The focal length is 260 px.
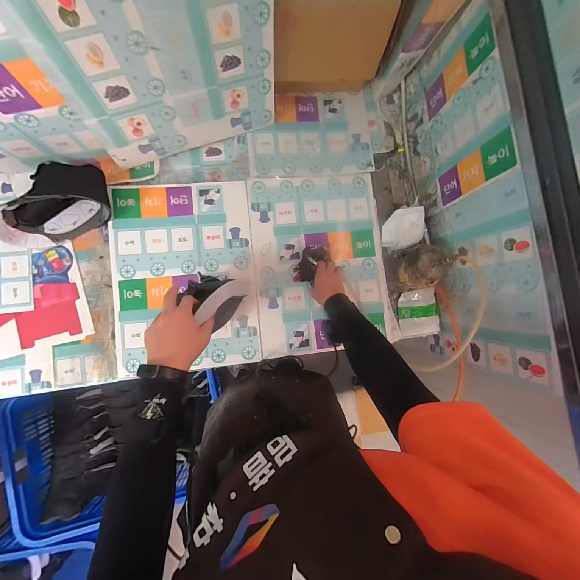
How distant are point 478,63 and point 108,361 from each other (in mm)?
1178

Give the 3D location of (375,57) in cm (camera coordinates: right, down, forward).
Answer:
(22.7, -61.4, 68.0)

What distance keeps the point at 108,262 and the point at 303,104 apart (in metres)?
0.76

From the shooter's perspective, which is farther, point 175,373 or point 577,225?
point 577,225

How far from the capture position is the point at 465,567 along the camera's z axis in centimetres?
18.1

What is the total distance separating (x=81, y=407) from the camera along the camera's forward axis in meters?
1.14

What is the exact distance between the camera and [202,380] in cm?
128.7

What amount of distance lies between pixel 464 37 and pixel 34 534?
215.6 cm

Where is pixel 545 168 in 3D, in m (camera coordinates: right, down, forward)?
(0.490, -0.233, 0.494)

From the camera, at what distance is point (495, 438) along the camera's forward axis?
278mm

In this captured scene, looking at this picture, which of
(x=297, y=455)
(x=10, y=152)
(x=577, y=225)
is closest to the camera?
(x=297, y=455)

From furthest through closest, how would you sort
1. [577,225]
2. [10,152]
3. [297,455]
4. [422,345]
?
1. [422,345]
2. [10,152]
3. [577,225]
4. [297,455]

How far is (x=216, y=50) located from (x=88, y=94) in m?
0.29

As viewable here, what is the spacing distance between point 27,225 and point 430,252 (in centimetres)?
106.1

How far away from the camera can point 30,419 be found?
107.6 cm

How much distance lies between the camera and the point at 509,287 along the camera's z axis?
22.95 inches

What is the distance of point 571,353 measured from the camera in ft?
1.59

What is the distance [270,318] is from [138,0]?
0.70m

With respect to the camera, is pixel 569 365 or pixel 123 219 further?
pixel 123 219

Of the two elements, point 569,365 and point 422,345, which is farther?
point 422,345

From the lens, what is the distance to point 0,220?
0.63 meters

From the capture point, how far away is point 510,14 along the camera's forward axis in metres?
0.52

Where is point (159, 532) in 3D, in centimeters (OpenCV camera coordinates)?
(-16.9, 31.4, 33.3)
